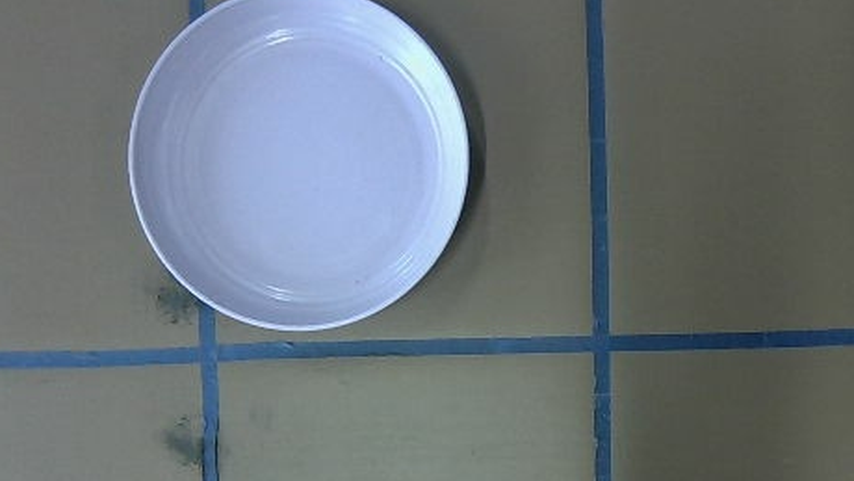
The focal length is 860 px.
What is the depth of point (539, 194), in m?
0.516
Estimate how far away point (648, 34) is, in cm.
51.1
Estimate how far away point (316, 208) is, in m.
0.516
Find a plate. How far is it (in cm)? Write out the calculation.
Pixel: (299, 130)
Edge pixels: (129, 157), (466, 157)
Size in the image = 466 - 129 = 337 px
Actual size ≈ 19.6 cm
Depth = focal length × actual size / size in the image = 860 × 19.6 / 337 = 50.0 cm
